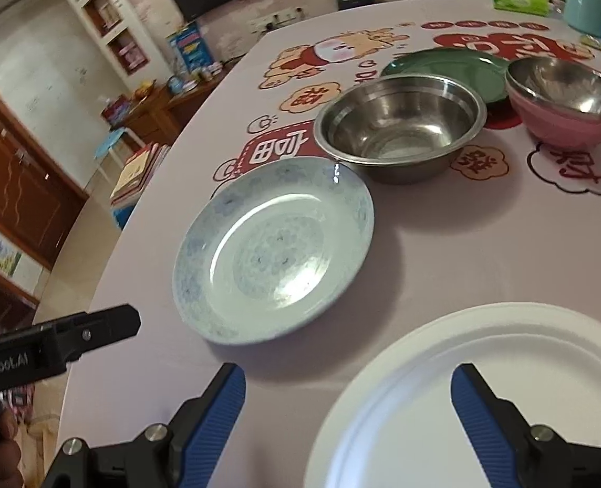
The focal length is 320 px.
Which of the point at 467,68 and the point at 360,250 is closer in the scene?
the point at 360,250

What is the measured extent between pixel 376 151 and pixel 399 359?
0.204 m

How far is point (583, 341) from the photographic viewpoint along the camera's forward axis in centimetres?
12.3

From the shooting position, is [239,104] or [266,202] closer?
[266,202]

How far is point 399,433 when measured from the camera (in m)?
0.157

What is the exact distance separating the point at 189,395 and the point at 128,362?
10.0cm

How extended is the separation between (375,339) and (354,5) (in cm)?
190.9

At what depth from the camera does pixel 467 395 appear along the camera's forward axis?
0.088 metres

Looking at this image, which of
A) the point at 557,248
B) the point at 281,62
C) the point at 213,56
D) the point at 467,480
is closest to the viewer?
the point at 467,480

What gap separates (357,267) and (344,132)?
15.4 centimetres

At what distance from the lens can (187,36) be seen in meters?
1.949

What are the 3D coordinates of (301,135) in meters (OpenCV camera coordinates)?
(-0.002, -0.131, 0.376)

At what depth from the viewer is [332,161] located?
0.269m

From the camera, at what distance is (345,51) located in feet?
1.669

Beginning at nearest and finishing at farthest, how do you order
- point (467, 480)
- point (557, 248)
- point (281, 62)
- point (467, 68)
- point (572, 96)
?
point (467, 480)
point (557, 248)
point (572, 96)
point (467, 68)
point (281, 62)

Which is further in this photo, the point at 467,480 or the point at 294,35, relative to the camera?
the point at 294,35

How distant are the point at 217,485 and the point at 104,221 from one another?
2.693 metres

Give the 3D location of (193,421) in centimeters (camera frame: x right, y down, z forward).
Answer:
(-3.3, 5.0, 8.0)

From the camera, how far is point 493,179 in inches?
9.25

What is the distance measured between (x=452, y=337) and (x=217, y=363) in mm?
176

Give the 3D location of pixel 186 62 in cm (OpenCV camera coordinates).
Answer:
(-90.1, -138.5, 205.7)

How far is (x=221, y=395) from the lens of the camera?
0.096 m

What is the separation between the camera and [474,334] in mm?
157
